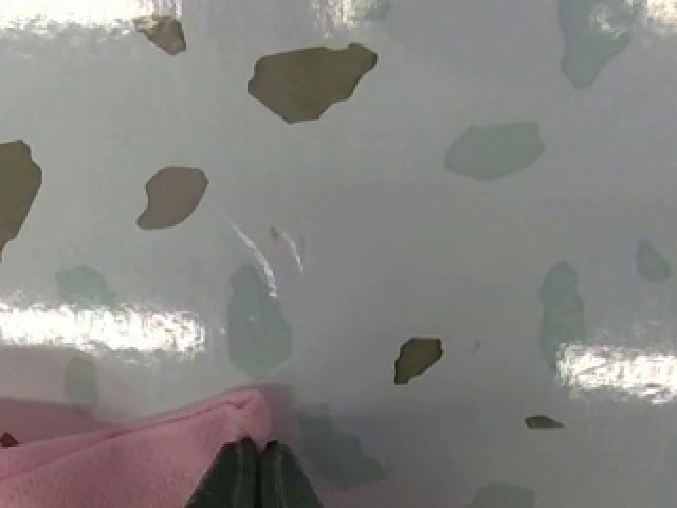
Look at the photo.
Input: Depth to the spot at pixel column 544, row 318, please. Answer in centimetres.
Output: Approx. 13.4 cm.
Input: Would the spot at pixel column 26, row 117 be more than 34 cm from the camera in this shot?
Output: No.
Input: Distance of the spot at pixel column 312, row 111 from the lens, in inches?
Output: Approx. 5.1 in.
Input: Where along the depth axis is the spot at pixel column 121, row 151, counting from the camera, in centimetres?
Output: Approx. 13.6 cm.
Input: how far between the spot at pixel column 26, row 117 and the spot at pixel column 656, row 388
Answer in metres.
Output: Approx. 0.111 m.
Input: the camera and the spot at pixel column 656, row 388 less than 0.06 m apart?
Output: No.
